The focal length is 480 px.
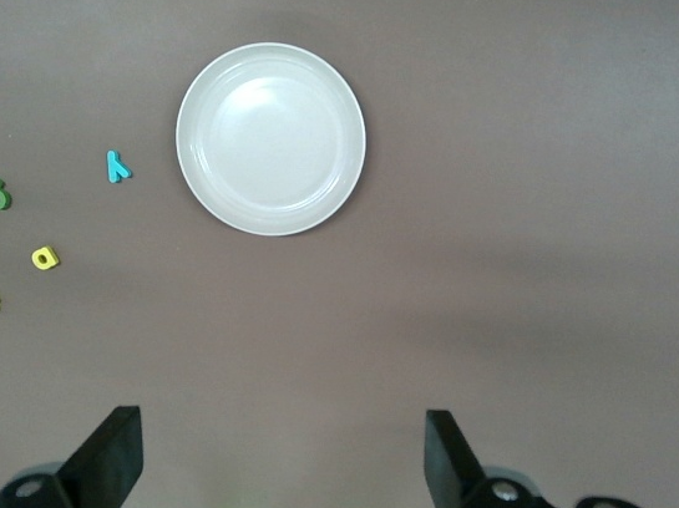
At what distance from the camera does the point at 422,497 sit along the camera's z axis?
2.122ft

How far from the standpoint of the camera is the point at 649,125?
52.1 cm

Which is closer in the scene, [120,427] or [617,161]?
[120,427]

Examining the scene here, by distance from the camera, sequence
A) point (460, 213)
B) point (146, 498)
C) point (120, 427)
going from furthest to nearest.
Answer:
1. point (146, 498)
2. point (460, 213)
3. point (120, 427)

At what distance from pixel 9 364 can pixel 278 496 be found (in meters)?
0.390

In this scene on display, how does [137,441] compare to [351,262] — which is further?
[351,262]

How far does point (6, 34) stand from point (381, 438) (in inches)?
25.14

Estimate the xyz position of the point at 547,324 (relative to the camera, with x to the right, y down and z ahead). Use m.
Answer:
(0.246, 0.083, 0.580)

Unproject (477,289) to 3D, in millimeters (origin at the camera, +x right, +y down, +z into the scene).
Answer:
(160, 41, 568)

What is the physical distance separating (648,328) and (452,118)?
0.342 meters

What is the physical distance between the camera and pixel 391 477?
0.639 meters

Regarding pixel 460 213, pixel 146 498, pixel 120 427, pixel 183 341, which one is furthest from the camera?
pixel 146 498

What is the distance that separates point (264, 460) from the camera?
0.633 metres

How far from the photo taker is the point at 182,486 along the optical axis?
646mm

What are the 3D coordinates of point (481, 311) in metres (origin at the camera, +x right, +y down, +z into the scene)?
(0.167, 0.068, 0.576)

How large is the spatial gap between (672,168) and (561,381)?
0.273 metres

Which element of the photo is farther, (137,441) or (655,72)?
(655,72)

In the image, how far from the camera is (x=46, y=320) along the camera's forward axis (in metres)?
0.581

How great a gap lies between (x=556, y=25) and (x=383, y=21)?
17.7cm

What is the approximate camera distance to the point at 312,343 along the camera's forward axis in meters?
0.587

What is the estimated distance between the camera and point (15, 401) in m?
0.612

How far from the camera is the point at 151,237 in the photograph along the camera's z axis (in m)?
0.553

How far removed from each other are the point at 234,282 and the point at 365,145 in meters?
0.220
